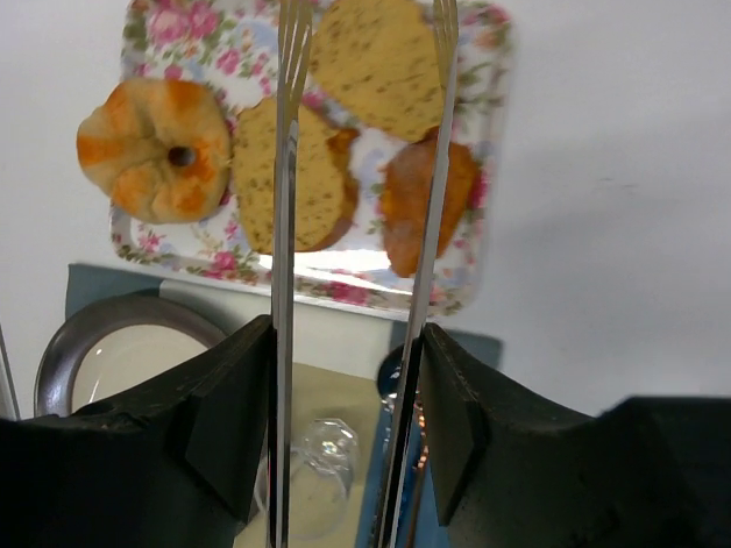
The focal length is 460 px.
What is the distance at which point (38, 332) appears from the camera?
41.9cm

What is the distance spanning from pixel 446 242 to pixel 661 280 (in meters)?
0.143

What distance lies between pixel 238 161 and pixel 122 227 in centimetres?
13.0

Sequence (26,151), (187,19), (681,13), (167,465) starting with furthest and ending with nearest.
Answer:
(26,151)
(187,19)
(681,13)
(167,465)

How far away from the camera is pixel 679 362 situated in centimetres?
30.1

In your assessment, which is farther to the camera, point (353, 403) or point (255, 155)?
point (353, 403)

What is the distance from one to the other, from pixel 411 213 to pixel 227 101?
0.172 metres

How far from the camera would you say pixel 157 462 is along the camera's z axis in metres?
0.065

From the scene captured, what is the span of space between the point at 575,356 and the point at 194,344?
11.28 inches

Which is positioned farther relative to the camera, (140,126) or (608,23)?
(140,126)

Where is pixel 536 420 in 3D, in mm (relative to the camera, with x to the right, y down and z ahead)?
(26, 22, 68)

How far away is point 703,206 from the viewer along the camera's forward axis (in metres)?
0.290

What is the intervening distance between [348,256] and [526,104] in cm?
16.3

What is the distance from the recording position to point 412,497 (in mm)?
342

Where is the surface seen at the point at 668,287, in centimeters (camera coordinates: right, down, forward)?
(20.0, 0.9, 29.9)

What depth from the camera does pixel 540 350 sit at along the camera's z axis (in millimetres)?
320

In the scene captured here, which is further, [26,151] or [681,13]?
[26,151]

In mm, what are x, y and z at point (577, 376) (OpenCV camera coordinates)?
(148, 71, 316)

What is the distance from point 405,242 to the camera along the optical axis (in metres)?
0.317

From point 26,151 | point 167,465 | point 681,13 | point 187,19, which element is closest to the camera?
point 167,465

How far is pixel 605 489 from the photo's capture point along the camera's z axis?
0.128 feet

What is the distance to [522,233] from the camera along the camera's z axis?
0.316m

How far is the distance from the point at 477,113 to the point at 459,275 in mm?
112
